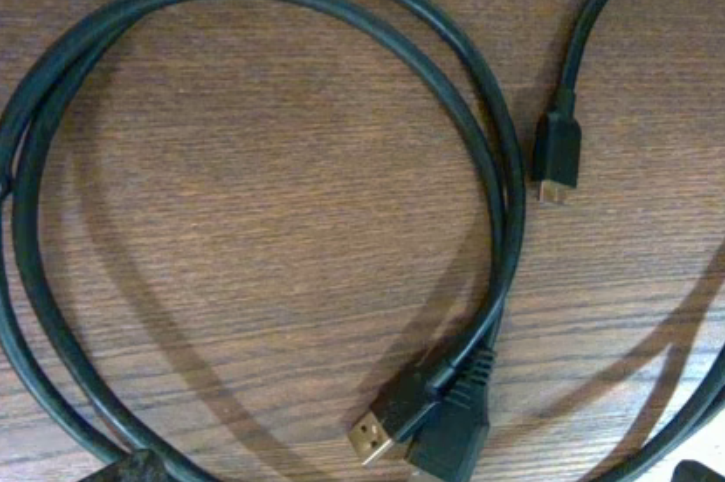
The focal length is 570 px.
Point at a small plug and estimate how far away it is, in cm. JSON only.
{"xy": [558, 144], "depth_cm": 17.5}
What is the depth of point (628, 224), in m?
0.190
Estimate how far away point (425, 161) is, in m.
0.178
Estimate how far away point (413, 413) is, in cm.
17.3
